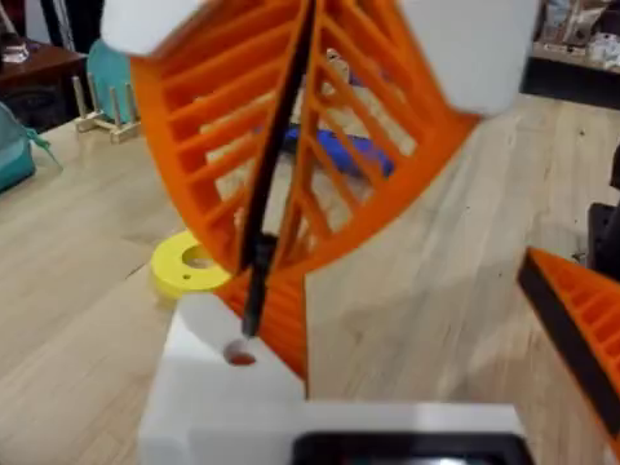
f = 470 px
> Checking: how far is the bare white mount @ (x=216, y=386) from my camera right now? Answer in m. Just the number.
0.106
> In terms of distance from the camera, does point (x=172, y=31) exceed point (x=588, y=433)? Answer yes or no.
No.
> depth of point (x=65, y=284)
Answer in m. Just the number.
0.410
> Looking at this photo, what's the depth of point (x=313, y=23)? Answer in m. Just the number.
0.130
